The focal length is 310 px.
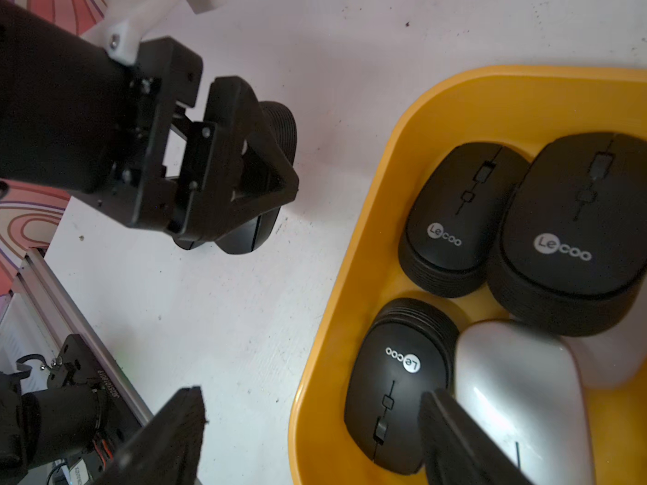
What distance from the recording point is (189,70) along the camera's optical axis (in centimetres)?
11.8

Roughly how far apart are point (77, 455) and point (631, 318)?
0.490m

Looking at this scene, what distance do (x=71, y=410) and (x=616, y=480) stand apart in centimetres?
42.4

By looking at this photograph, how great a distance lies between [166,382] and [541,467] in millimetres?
305

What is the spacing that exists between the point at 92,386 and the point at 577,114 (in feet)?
1.548

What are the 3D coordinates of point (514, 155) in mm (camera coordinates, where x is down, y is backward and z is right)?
(-52, -197, 121)

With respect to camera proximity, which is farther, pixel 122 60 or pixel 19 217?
pixel 19 217

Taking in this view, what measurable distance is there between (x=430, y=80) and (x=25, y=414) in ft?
1.471

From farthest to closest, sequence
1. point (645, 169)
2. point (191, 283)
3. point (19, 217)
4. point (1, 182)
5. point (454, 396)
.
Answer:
point (19, 217) → point (191, 283) → point (454, 396) → point (645, 169) → point (1, 182)

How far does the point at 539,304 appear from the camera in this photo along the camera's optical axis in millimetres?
148

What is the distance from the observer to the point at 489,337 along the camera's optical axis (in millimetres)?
172

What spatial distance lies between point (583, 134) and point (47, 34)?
0.794 feet

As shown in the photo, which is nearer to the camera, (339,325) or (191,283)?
(339,325)

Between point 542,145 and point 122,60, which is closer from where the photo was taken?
point 122,60

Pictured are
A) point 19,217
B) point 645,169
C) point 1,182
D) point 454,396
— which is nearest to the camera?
point 1,182

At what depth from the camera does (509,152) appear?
19.8 cm

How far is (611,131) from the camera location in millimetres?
161

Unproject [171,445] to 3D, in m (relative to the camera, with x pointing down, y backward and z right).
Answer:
(0.045, -0.075, -0.036)

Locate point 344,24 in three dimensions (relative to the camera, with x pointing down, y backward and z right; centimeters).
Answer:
(-19.9, -29.6, 2.0)

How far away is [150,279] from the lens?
34.8cm

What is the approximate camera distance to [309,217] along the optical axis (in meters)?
0.272

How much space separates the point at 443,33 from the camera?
0.249 m

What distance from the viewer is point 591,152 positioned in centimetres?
15.6
